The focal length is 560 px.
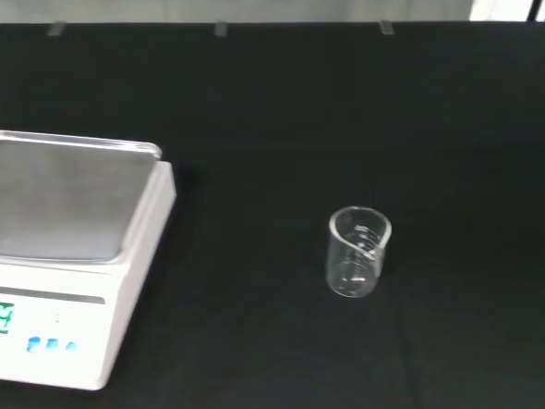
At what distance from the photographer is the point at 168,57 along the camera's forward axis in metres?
0.844

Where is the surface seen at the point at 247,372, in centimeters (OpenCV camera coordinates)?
(-2.2, 14.5, 48.6)

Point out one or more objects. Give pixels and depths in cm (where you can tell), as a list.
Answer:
- scale [59,251]: 49.0 cm
- beaker [357,251]

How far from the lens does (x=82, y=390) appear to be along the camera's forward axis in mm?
471

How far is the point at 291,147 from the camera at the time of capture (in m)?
0.706

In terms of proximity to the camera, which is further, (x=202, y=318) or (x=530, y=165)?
(x=530, y=165)

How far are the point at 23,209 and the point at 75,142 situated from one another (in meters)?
0.099

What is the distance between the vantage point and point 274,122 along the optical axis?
2.425 ft

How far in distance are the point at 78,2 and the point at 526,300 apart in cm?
102.1

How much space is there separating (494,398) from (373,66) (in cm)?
51.8

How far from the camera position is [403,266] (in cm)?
57.3

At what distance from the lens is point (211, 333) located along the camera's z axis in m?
0.513

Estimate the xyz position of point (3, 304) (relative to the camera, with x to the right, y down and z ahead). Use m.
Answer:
(-0.226, 0.084, 0.476)

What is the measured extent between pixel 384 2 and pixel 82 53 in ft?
2.125

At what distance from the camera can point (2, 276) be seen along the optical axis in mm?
482

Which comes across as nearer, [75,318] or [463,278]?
[75,318]

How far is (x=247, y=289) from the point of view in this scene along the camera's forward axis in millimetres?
549

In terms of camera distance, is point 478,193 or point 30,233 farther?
point 478,193
